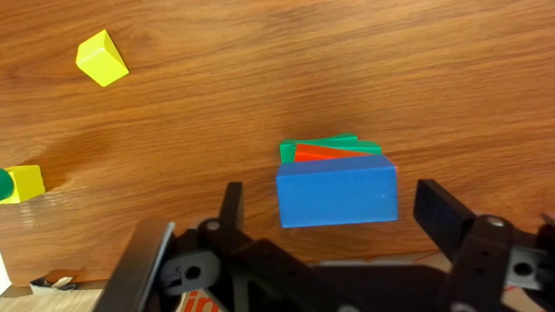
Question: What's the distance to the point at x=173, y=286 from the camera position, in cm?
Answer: 11.0 cm

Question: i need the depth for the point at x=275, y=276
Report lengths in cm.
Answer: 8.2 cm

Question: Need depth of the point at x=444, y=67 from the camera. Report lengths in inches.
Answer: 10.1 in

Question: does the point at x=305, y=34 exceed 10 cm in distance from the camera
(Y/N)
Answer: Y

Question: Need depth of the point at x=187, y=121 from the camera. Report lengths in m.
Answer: 0.291 m

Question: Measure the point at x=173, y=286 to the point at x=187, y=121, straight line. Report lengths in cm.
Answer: 20.2 cm

